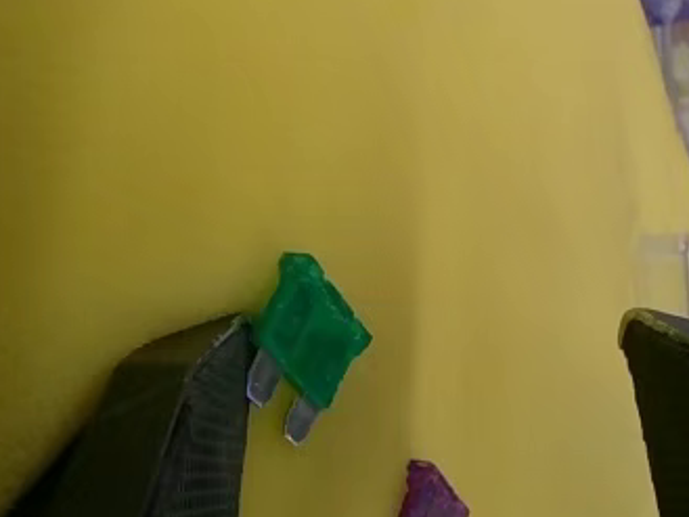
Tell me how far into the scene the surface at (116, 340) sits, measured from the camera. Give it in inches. about 3.1 in
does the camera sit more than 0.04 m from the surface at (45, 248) yep
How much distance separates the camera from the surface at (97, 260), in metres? about 0.079 m
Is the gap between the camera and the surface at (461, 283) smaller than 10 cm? nope
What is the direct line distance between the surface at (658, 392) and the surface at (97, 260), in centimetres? about 6.0 cm
